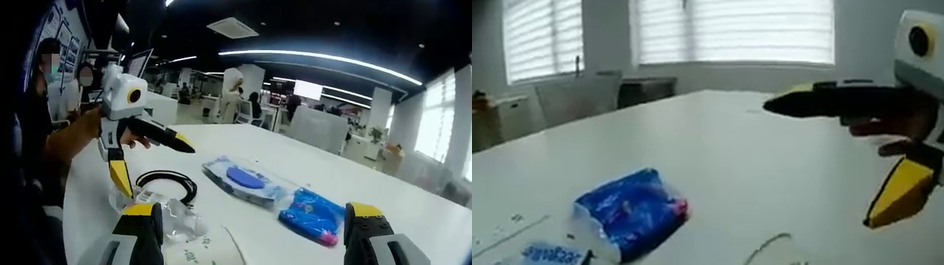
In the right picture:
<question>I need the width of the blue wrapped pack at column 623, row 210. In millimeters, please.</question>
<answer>87mm.</answer>
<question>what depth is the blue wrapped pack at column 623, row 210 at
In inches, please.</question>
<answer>13.2in.</answer>
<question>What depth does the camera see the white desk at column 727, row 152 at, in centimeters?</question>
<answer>65.4cm.</answer>
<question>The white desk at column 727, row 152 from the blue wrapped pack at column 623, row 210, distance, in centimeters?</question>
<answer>35.4cm.</answer>
